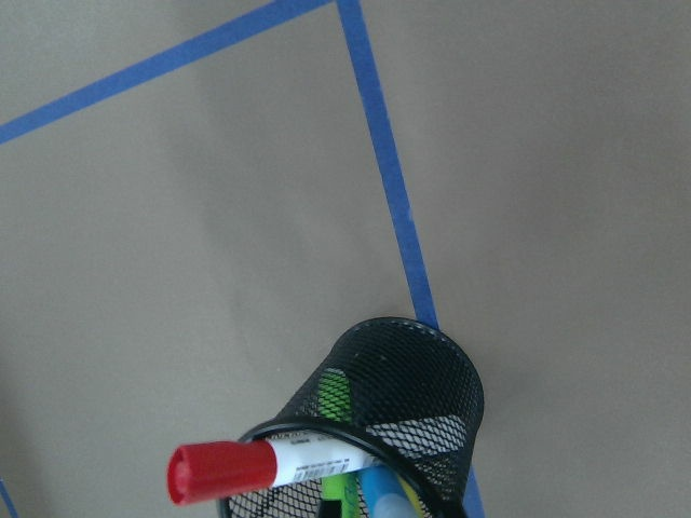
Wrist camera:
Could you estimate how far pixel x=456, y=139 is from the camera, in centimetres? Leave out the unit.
21.1
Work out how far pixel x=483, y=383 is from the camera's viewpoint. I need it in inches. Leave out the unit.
9.4
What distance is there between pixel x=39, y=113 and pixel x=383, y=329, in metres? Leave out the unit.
0.234
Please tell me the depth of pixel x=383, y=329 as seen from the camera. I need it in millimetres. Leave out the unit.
238
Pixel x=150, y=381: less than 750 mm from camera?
yes
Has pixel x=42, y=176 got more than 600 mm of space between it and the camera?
no
